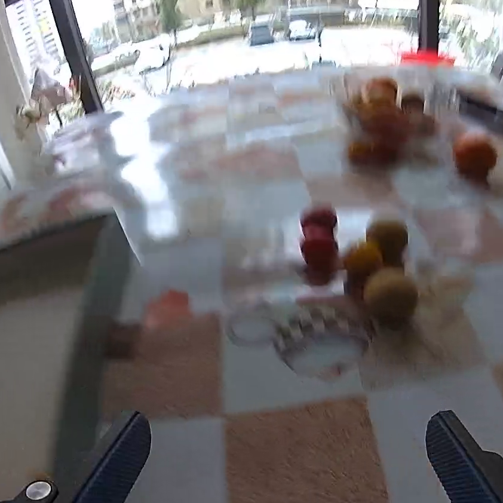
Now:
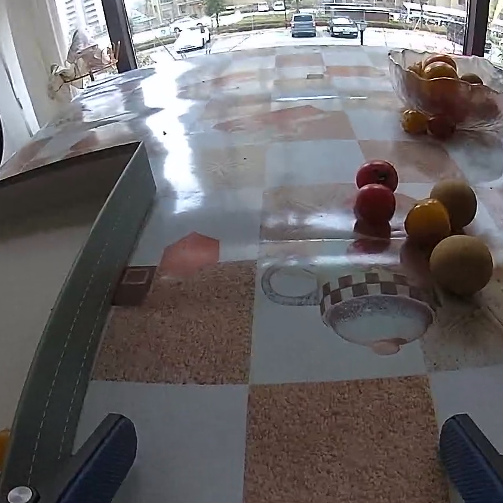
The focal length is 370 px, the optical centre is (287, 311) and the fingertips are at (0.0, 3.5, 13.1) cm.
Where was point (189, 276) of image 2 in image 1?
[166, 327]
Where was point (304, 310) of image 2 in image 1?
[261, 349]
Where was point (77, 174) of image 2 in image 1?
[59, 241]
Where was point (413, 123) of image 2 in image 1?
[356, 152]
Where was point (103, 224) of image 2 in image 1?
[90, 295]
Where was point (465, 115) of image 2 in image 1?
[405, 137]
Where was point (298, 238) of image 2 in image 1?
[254, 284]
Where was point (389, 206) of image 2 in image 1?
[330, 249]
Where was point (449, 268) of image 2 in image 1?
[379, 302]
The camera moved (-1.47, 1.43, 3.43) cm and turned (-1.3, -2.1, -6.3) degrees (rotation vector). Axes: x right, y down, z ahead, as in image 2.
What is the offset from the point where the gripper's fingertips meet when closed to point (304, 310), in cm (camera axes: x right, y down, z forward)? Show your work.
Match in image 1: (261, 349)
Lens distortion: small
Corrected for the turn = (261, 349) rotated by (1.3, 2.1, 6.3) degrees = (271, 338)
Disparity in x = 271 - 304 = -33 px
Pixels from centre = 271 - 287 = -16 px
Depth = (focal length * move right - pixels from centre * move ahead) / disparity = (370 * (-1.47) - (-16) * 3.43) / (-33) = (-543.9 - (-54.88)) / (-33) = -489.02 / (-33) = 14.8 cm
Right of the camera = (x - centre x) * depth / focal length = (304 - 287) * 14.8 / 370 = 0.7 cm
Down from the camera = (y - centre y) * depth / focal length = (310 - 311) * 14.8 / 370 = 0.0 cm
Offset = (right, down, depth) - fingertips = (0.7, 0.0, 14.8) - (0.0, 3.5, 13.1) = (0.7, -3.5, 1.7) cm
Between the fingers? no
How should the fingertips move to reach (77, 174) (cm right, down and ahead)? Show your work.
Match in image 1: (59, 241)
Lens distortion: too large to triangulate
Estimated depth: about 20.3 cm
Right of the camera: about -13.9 cm
Down from the camera: about -9.0 cm
Offset = (right, down, depth) - fingertips = (-13.9, -9.0, 20.3) - (0.0, 3.5, 13.1) = (-13.9, -12.5, 7.2) cm
Between the fingers? no
